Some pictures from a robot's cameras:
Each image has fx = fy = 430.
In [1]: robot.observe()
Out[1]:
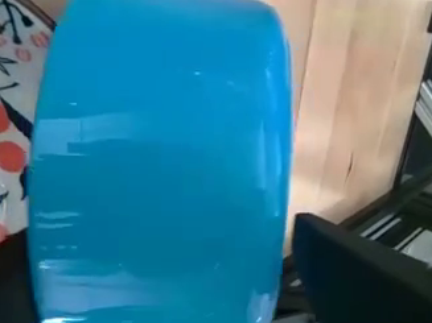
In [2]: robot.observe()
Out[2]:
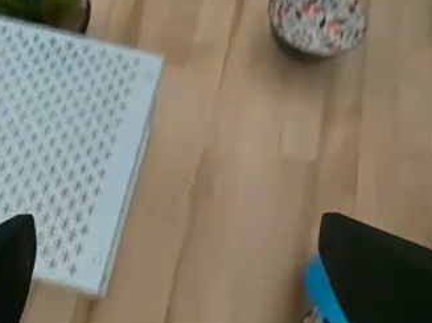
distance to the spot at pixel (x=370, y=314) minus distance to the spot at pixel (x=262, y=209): -410 mm.
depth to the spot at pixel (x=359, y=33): 559 mm.
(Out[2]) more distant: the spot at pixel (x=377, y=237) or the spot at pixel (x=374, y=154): The spot at pixel (x=374, y=154).
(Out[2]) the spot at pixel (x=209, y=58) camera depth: 569 mm.
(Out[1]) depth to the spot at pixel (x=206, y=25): 87 mm.
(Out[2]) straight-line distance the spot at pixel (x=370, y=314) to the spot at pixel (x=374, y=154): 496 mm.
